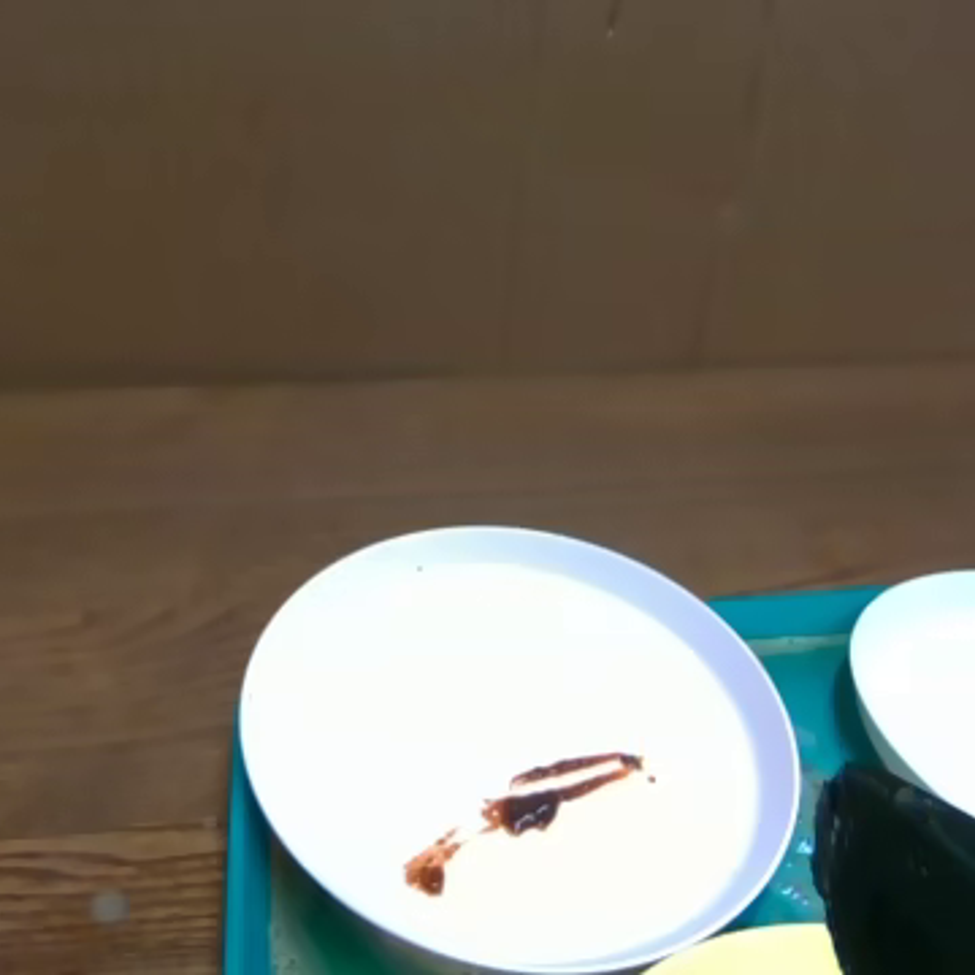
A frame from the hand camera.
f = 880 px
Compared with the jaws, the tray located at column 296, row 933 is off to the left.
The forward distance from the fingertips along the gripper's axis to the tray is 10.1 cm.
